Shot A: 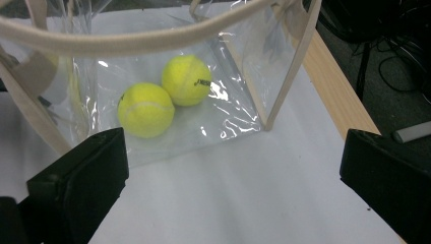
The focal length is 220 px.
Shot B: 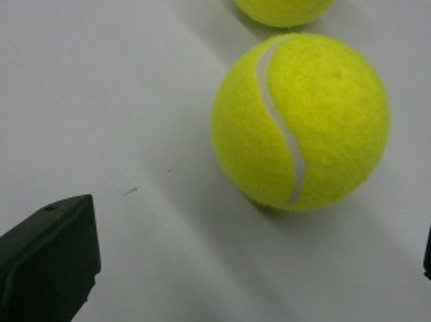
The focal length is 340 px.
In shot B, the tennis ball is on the right.
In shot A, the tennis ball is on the left.
